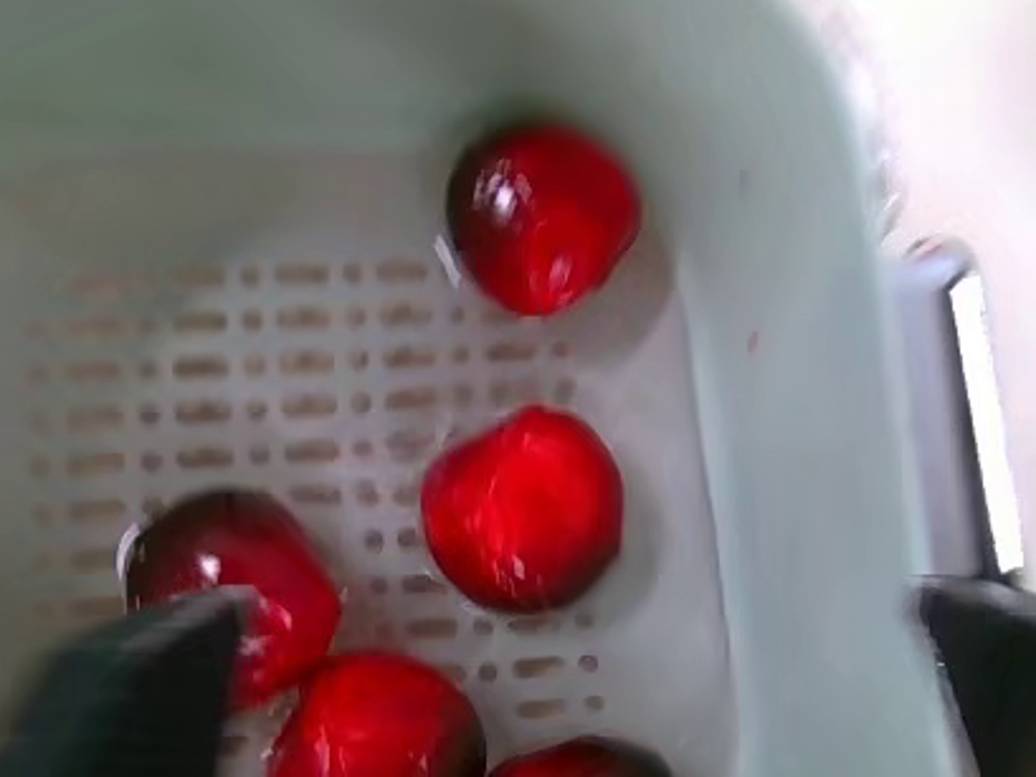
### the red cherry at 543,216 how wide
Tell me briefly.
About 3.1 cm.

